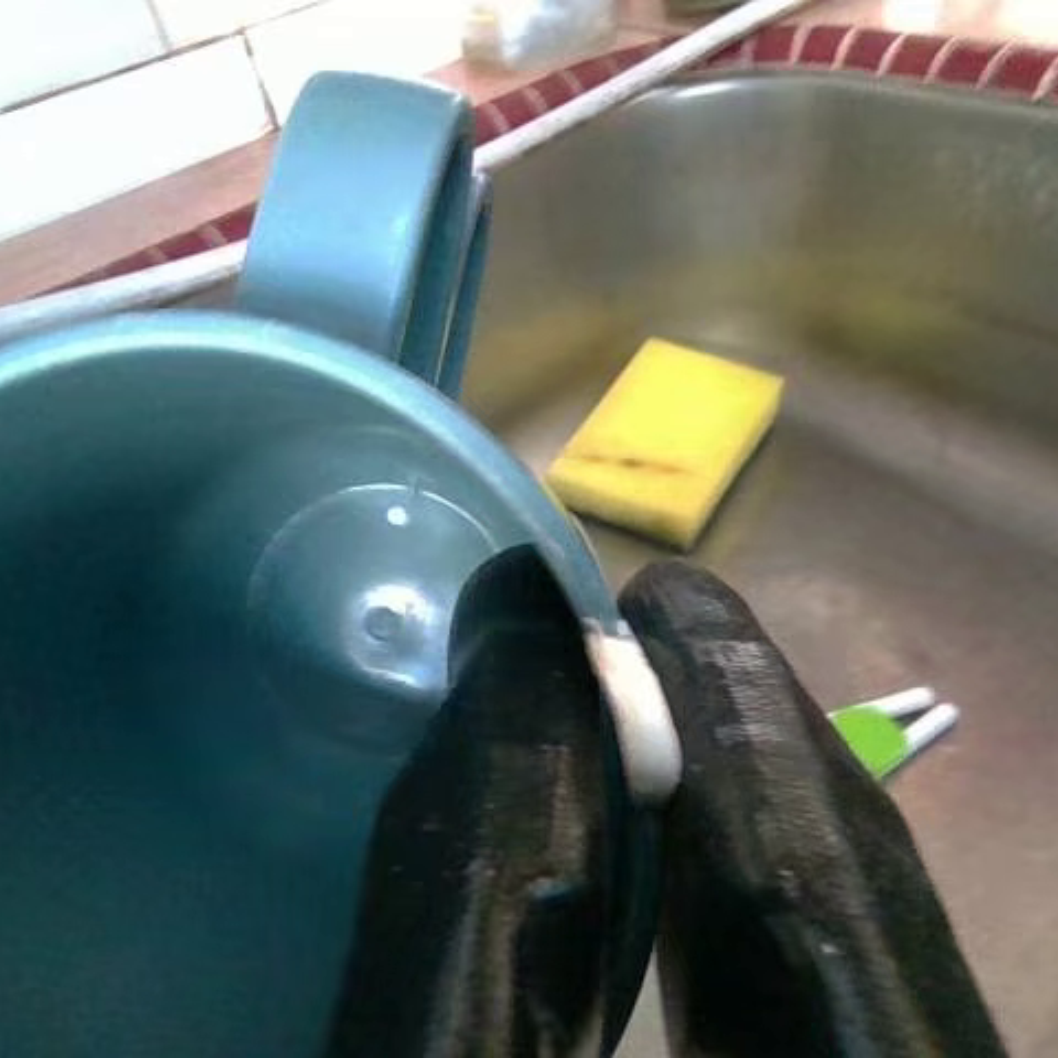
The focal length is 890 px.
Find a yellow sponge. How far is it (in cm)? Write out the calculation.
Pixel: (684, 417)
Endpoints: (604, 396), (732, 479)
Span in the image = sqrt((732 - 604)**2 + (479 - 396)**2) = 153 px
True span ~ 6.9 cm
Depth = focal length * true span / span in the image = 890 * 6.9 / 153 = 40.1 cm
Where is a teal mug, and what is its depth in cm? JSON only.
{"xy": [148, 560], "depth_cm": 12.0}
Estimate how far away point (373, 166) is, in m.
0.088
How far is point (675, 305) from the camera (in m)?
0.398
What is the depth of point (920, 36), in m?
0.315
